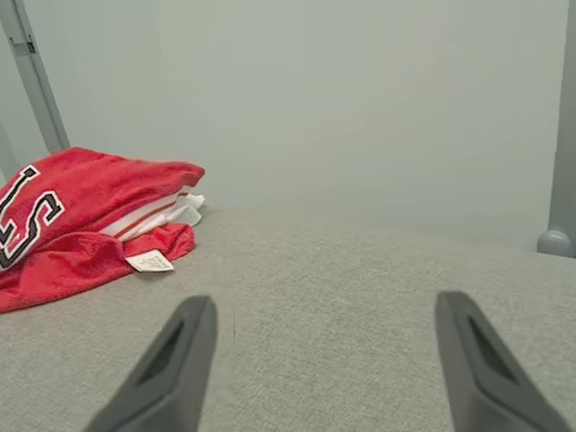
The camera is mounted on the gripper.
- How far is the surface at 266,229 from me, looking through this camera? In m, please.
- Approximately 0.489 m.
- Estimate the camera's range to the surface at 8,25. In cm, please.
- 108.3 cm.
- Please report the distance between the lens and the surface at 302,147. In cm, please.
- Roughly 84.9 cm.
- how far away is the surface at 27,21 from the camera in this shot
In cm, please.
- 111.3 cm or so.
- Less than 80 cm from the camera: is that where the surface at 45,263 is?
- Yes
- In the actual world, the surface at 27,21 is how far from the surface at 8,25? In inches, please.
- That's roughly 1.6 in.
